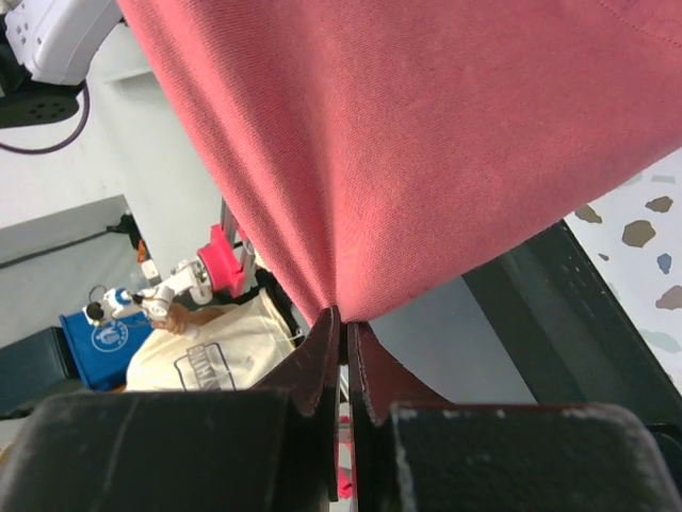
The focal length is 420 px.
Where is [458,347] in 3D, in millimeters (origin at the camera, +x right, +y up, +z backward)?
(110, -85, -422)

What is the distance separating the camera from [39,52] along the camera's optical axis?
40.3 centimetres

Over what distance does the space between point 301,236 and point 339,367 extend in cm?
7.2

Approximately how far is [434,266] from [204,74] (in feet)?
0.327

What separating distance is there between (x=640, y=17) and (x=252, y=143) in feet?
0.565

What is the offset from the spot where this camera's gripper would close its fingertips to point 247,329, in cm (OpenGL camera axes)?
(-24.2, -14.1, -85.4)

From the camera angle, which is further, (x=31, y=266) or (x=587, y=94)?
(x=31, y=266)

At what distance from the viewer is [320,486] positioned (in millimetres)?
66

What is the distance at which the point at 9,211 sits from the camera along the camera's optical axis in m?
2.283

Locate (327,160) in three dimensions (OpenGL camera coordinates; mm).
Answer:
(-8, 38, -158)

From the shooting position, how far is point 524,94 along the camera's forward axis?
166mm

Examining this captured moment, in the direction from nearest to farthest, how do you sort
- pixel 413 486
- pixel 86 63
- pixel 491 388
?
pixel 413 486
pixel 491 388
pixel 86 63

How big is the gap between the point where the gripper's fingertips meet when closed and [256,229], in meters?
0.044

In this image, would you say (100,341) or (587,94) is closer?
(587,94)

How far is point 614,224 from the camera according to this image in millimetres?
242

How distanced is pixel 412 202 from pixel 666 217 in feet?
0.518

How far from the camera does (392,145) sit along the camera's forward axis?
0.518 feet

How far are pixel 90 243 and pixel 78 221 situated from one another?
0.785 ft

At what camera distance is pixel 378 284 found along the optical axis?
5.45 inches

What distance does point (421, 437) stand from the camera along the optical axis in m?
0.031

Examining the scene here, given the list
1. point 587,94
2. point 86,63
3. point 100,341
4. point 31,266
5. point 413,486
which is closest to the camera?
point 413,486

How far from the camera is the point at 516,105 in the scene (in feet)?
0.540

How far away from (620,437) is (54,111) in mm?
592

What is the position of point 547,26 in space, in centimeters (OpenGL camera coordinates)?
(8.4, 10.1, -17.6)

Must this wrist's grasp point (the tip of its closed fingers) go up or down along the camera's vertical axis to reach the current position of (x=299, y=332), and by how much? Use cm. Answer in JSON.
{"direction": "down", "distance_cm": 15.2}

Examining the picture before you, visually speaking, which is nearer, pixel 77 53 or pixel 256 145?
pixel 256 145

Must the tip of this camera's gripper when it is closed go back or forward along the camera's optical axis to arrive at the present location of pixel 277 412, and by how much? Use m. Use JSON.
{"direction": "back", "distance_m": 0.114}
